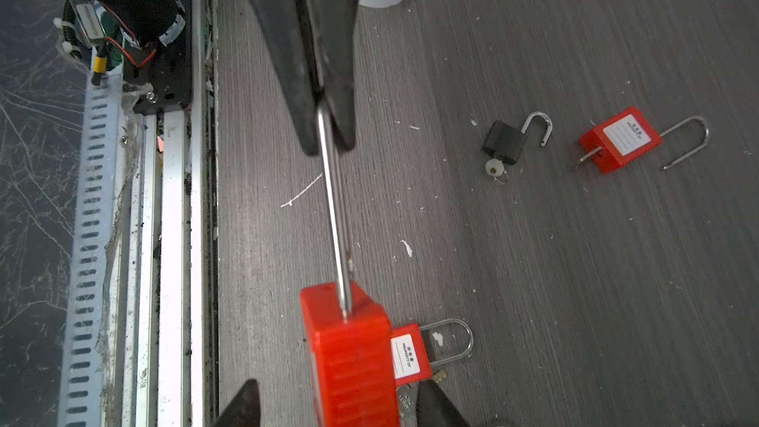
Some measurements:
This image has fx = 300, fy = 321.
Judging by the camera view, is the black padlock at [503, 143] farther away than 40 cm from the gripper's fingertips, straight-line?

Nope

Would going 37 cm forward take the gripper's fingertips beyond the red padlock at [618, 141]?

Yep

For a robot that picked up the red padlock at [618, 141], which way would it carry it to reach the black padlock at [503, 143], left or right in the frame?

Left

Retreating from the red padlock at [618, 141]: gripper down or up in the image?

Down

